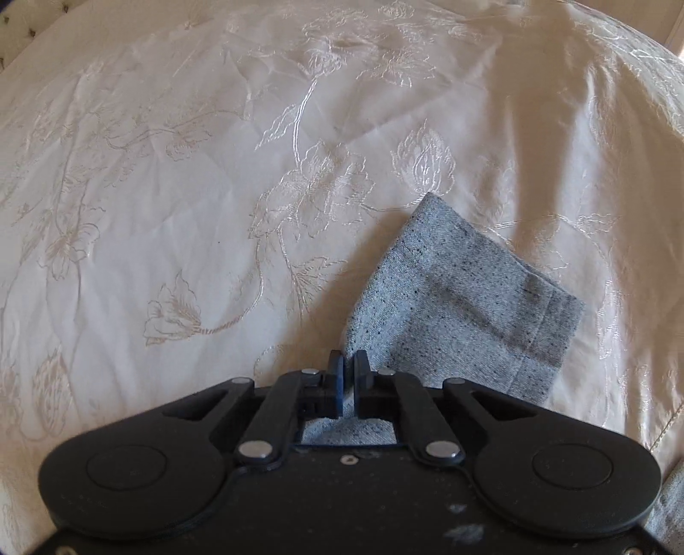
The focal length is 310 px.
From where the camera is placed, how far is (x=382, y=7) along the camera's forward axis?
0.985ft

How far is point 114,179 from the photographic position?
19.1 centimetres

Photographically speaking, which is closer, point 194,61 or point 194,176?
point 194,176

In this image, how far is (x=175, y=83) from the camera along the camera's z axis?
0.248 m

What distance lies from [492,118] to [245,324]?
229 mm

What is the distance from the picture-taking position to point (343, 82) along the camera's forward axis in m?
0.231

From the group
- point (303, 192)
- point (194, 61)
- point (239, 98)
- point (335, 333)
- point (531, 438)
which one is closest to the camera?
point (531, 438)

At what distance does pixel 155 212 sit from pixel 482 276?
0.668ft

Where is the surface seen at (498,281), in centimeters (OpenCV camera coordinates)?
(8.1, 0.2, 16.2)

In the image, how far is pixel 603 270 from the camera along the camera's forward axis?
6.52 inches

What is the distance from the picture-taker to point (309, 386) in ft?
0.307

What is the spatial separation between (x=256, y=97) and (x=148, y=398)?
9.16 inches

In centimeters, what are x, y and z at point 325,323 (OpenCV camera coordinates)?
(-1.3, 2.3, 15.6)

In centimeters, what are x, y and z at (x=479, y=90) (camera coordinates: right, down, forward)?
(11.0, -16.2, 22.3)

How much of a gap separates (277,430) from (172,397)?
0.109 meters

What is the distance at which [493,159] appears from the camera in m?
0.199

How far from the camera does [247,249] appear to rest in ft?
0.559

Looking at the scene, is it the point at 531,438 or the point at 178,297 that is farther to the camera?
the point at 178,297

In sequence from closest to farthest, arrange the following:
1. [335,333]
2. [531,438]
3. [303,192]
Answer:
[531,438], [335,333], [303,192]

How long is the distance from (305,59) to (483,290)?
0.851 feet

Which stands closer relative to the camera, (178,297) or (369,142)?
(178,297)

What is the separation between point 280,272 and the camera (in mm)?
166

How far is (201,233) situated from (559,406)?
231mm
